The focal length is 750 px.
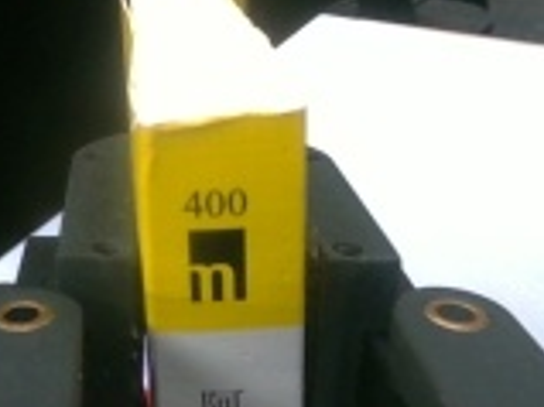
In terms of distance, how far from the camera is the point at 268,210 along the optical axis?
73 mm

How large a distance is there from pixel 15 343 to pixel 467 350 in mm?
40

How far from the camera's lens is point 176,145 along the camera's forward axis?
69 mm

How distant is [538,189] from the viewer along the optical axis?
1.328 ft

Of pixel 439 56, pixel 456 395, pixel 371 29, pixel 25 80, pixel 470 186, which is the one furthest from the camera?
pixel 25 80

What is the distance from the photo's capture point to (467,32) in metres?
1.729

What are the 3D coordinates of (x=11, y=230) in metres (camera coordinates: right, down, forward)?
(-0.483, 0.054, 1.337)

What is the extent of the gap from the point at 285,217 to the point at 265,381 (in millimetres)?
19

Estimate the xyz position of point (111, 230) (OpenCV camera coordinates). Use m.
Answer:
(-0.018, 0.003, 0.080)

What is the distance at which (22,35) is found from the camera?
4.013 ft

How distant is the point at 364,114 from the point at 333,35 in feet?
0.381

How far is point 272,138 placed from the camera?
2.75 inches

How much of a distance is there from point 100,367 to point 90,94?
4.373 feet

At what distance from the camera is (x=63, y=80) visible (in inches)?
51.43

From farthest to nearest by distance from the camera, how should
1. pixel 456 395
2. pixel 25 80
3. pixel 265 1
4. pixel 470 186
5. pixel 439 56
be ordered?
pixel 265 1, pixel 25 80, pixel 439 56, pixel 470 186, pixel 456 395

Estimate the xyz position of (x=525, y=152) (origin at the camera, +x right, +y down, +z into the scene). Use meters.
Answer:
(0.131, -0.029, 0.427)

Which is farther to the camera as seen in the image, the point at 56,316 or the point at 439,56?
the point at 439,56

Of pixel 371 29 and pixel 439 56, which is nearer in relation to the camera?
pixel 439 56

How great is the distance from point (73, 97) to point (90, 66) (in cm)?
6.6

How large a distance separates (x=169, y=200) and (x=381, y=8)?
169.2 cm

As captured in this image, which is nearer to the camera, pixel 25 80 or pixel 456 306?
pixel 456 306

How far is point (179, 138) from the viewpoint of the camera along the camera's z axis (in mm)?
68

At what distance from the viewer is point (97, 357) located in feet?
0.258
